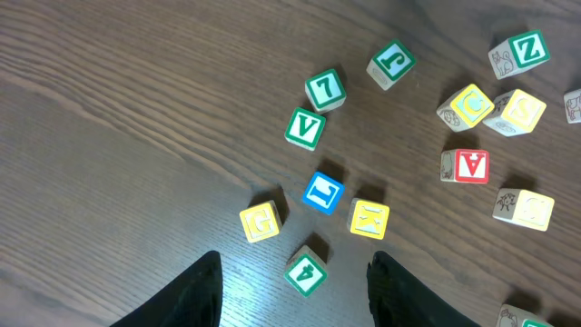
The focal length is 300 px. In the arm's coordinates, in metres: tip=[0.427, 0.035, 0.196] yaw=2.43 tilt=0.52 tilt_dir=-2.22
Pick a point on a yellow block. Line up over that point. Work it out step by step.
Yellow block: at (259, 217)
Where the gripper would land: (298, 211)
Offset right in the image ≈ -0.035 m
Offset up in the image ≈ -0.004 m
Image right, in the arm's axes = (cos(yaw), sin(yaw)) = (cos(2.43), sin(2.43)) = (-0.757, 0.653)
Image up, in the arm's axes = (-sin(yaw), cos(yaw)) = (-0.653, -0.757)
Move = offset right × image right + offset up × image up = -0.035 × (-0.757, 0.653) + (-0.004) × (-0.653, -0.757) = (0.029, -0.020) m
Goal = tip + move = (0.427, 0.035) + (0.029, -0.020) = (0.456, 0.015) m
Length of the move = √(0.029² + (-0.020)²) = 0.035 m
Lined up before the move (within 0.02 m)? 0.035 ≥ 0.02, so no
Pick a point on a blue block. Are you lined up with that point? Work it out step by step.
Blue block: at (321, 196)
Where the gripper would land: (298, 211)
Offset right in the image ≈ 0.022 m
Offset up in the image ≈ 0.016 m
Image right, in the arm's axes = (cos(yaw), sin(yaw)) = (cos(2.43), sin(2.43)) = (-0.757, 0.653)
Image up, in the arm's axes = (-sin(yaw), cos(yaw)) = (-0.653, -0.757)
Move = offset right × image right + offset up × image up = 0.022 × (-0.757, 0.653) + 0.016 × (-0.653, -0.757) = (-0.027, 0.002) m
Goal = tip + move = (0.427, 0.035) + (-0.027, 0.002) = (0.400, 0.037) m
Length of the move = √((-0.027)² + 0.002²) = 0.027 m
Lined up (within 0.02 m)? 0.027 ≥ 0.02, so no
